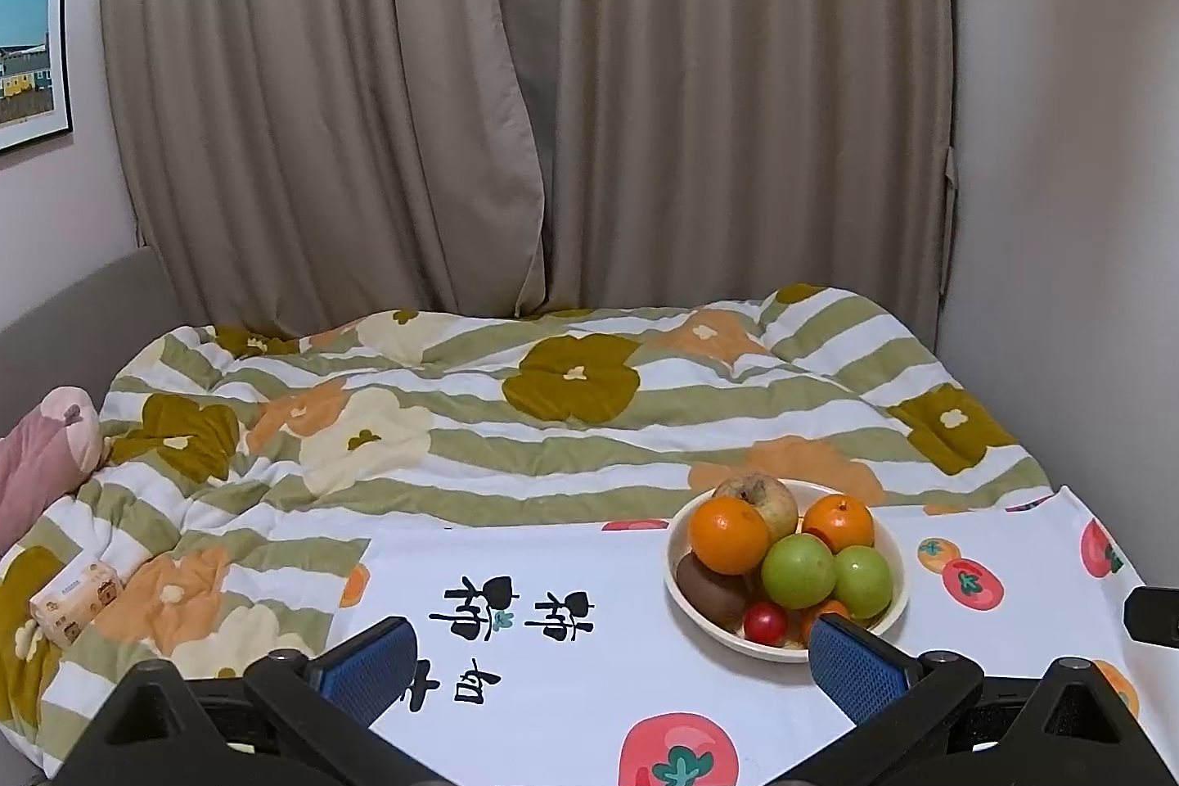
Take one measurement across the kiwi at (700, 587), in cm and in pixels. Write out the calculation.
True size ≈ 5.8 cm
Edges: (675, 575), (745, 608)
Apparent size = √((745 − 675)² + (608 − 575)²) = 77 px
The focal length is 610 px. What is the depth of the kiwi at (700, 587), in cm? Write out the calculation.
Distance = focal length × true size / apparent size = 610 × 5.8 / 77 = 45.9 cm
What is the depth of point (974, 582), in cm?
46.3
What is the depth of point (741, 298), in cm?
148.3
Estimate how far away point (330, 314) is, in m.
1.499
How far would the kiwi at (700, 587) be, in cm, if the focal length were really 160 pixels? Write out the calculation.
Distance = focal length × true size / apparent size = 160 × 5.8 / 77 = 12.1 cm
